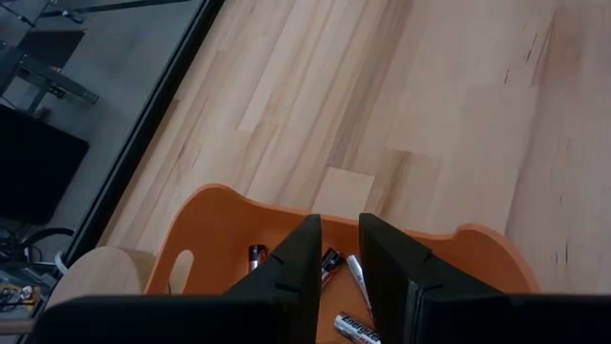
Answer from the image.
Which is closer to the end-of-arm tool, the battery at (353, 330) or the orange tray at (223, 223)?
a. the orange tray
b. the battery
=> b. the battery
